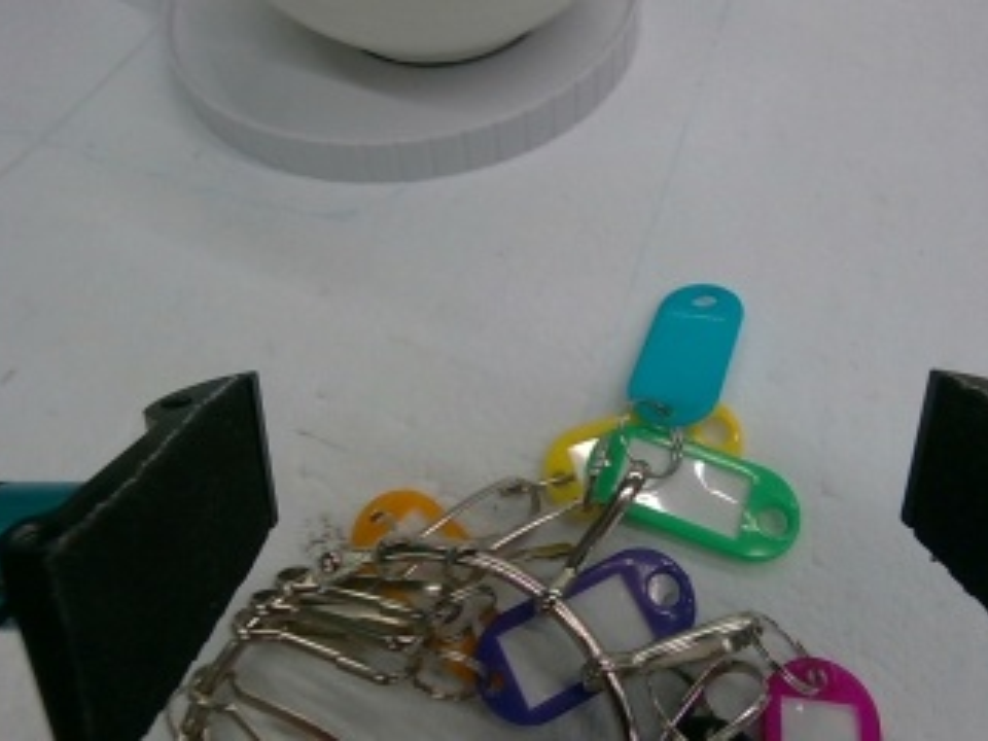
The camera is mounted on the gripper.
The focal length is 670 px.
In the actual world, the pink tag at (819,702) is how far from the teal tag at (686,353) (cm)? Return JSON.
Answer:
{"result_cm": 7.8}
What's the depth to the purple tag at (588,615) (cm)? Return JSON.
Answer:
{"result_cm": 13.3}
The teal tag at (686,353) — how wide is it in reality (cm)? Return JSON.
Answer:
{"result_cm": 2.1}
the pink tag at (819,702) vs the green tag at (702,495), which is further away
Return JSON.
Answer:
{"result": "green tag"}
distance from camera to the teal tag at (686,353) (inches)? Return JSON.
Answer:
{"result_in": 6.4}
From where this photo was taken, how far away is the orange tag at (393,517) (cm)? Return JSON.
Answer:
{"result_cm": 14.7}
